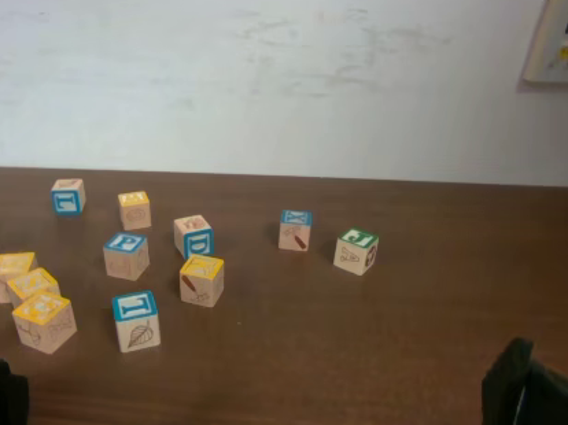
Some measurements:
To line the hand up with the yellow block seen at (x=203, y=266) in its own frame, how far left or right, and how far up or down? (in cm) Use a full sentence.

The sideways and vertical offset from the gripper's axis to the yellow block seen at (x=203, y=266) is 2.6 cm left and 11.7 cm down.

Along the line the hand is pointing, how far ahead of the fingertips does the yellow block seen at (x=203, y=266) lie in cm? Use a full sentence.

In the pointing direction, the distance still to close between the jaws and the yellow block seen at (x=203, y=266) is 25.5 cm.

